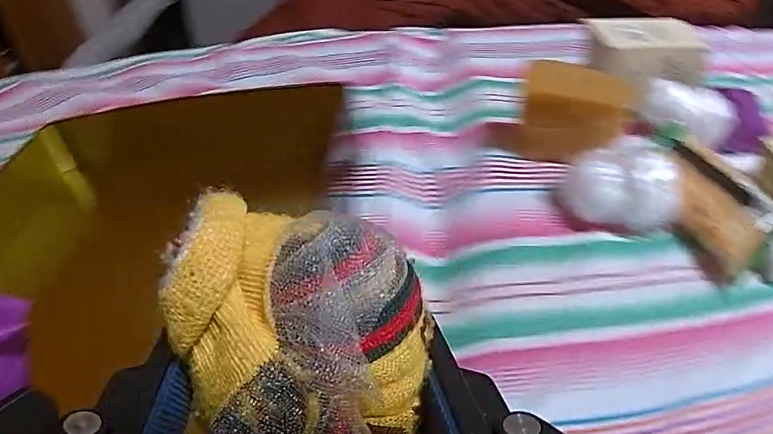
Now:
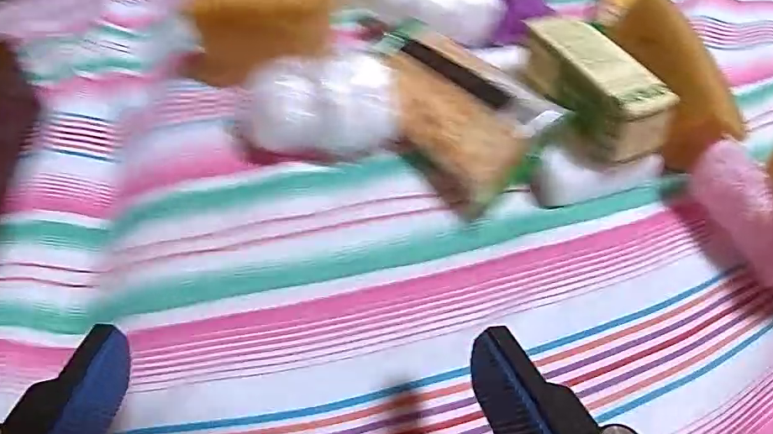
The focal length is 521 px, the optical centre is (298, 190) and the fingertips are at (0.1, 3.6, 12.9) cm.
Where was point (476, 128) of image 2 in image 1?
[730, 218]
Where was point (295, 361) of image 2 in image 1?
[617, 380]
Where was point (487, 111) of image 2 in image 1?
[737, 206]
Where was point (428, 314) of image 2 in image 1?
[698, 353]
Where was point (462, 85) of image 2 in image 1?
[718, 183]
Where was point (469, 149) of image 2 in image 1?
[725, 234]
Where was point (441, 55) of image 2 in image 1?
[701, 157]
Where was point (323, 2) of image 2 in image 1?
[620, 103]
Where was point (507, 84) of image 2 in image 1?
[749, 186]
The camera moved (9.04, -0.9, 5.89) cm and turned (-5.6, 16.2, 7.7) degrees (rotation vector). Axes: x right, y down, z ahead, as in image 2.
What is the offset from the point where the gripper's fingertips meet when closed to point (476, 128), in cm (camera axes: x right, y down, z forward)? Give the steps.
Match in image 1: (730, 218)
Lens distortion: too large to triangulate
Depth ≈ 19.6 cm
Right of the camera ≈ 7.0 cm
Down from the camera ≈ -2.5 cm
Offset = (right, down, depth) - fingertips = (7.0, -2.5, 19.6) - (0.1, 3.6, 12.9) = (6.9, -6.1, 6.7) cm
If I closed now, would that point be between the fingertips? no
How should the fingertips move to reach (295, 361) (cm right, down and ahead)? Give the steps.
Match in image 1: (617, 380)
Lens distortion: too large to triangulate
Depth ≈ 16.3 cm
Right of the camera ≈ -0.1 cm
Down from the camera ≈ 5.6 cm
Offset = (right, down, depth) - fingertips = (-0.1, 5.6, 16.3) - (0.1, 3.6, 12.9) = (-0.2, 2.0, 3.4) cm
If I closed now, would that point be between the fingertips? no
